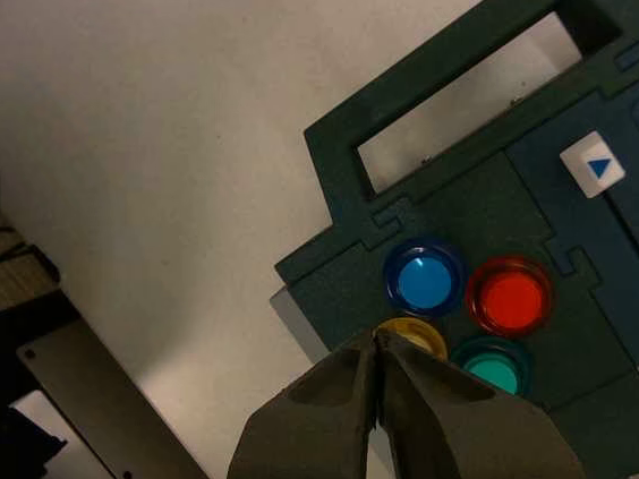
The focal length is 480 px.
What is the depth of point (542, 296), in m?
0.176
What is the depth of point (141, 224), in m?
0.295
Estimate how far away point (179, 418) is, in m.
0.321
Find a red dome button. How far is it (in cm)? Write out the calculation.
Position in the image: (511, 300)
Edge pixels: (466, 291), (551, 301)
Apparent size = sqrt((551 - 466)^2 + (301 - 291)^2) = 86 px
True size ≈ 3.1 cm
Distance from the camera = focal length * true size / apparent size = 480 * 3.1 / 86 = 17.3 cm
